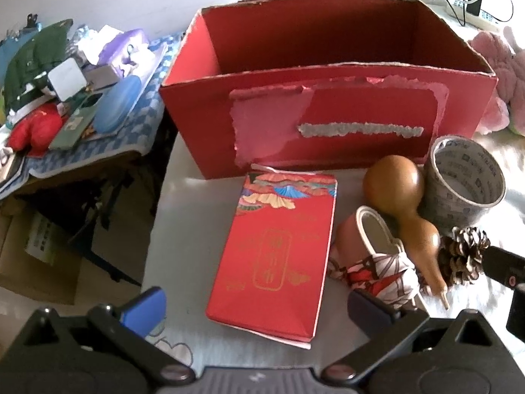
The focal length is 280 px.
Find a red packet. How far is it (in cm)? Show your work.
Location: (273, 250)
Endpoints: (227, 237), (326, 263)
Size in the image = √((326 − 227)² + (263 − 237)²) = 102 px
Physical size ≈ 8.1 cm
Depth = focal length × physical size ÷ size in the image = 280 × 8.1 ÷ 102 = 22.2 cm
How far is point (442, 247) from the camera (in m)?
0.211
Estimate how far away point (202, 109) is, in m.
0.224
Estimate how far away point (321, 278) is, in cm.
19.9
